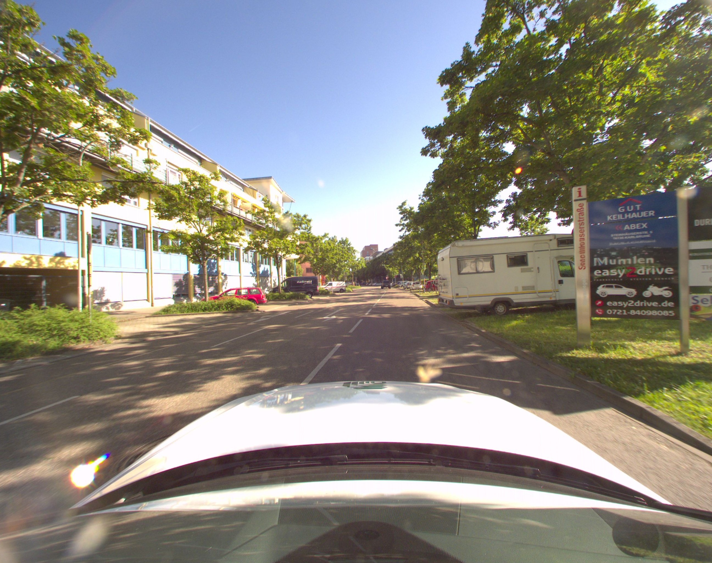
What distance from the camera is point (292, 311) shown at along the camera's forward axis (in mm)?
16934

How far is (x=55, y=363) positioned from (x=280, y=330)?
543cm

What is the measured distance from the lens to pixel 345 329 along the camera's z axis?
344 inches

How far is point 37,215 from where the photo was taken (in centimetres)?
1035

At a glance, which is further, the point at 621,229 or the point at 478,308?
the point at 478,308

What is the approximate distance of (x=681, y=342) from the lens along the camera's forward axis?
5.26m

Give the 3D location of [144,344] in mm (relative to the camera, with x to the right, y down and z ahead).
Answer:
(-6660, 1967, 8211)

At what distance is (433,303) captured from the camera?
17414 mm

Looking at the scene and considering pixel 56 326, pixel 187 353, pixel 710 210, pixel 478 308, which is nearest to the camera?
pixel 710 210

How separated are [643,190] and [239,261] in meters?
32.9

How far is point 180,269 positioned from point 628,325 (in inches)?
1089

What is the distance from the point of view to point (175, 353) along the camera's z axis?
22.0 feet

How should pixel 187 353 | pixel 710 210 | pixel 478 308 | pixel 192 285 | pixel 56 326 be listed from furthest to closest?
pixel 192 285, pixel 478 308, pixel 56 326, pixel 187 353, pixel 710 210

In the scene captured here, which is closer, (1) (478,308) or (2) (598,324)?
(2) (598,324)

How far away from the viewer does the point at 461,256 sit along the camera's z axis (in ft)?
32.9

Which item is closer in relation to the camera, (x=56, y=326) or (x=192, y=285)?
(x=56, y=326)

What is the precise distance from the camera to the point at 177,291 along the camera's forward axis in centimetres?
2247

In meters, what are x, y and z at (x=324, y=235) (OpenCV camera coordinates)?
(-5.32, -6.48, 39.23)

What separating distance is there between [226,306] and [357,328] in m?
11.0

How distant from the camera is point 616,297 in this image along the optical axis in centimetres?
512

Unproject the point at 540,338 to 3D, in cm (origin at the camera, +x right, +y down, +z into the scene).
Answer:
(419, 136, 621)

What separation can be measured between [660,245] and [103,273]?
81.0 feet

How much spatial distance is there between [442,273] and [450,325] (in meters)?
2.72
